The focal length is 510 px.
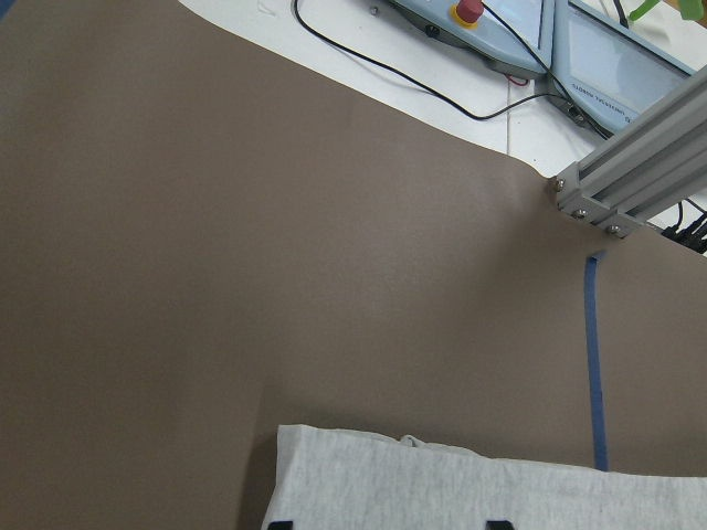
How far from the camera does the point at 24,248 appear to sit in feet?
0.748

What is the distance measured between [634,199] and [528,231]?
77 millimetres

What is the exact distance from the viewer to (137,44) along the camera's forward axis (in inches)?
11.72

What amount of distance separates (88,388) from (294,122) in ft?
0.629

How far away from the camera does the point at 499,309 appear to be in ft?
1.064

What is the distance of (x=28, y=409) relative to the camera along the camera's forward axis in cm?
20.4

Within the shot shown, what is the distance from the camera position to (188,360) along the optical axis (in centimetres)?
23.6

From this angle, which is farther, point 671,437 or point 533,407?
point 671,437

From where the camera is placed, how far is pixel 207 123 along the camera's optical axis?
29.5 centimetres

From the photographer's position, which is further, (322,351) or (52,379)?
(322,351)

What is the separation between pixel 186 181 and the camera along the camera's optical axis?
27.4cm

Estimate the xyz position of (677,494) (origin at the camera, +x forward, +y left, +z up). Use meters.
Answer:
(0.289, -0.184, -0.128)

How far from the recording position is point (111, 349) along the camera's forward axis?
0.225m

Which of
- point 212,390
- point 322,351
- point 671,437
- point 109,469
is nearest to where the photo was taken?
point 109,469

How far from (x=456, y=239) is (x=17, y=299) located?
0.243 m

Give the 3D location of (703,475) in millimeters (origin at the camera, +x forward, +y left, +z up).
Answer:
(337, -231, -137)

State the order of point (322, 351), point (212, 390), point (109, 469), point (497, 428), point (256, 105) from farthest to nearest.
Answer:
point (256, 105) > point (497, 428) > point (322, 351) > point (212, 390) > point (109, 469)

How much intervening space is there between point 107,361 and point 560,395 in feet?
0.834

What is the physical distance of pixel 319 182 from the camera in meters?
0.309

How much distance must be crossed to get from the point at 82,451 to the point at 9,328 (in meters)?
0.060

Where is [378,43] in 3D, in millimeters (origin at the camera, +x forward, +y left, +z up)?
(558, -26, 244)

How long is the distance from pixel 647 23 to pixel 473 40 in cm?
47.0

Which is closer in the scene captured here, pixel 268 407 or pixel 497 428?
pixel 268 407
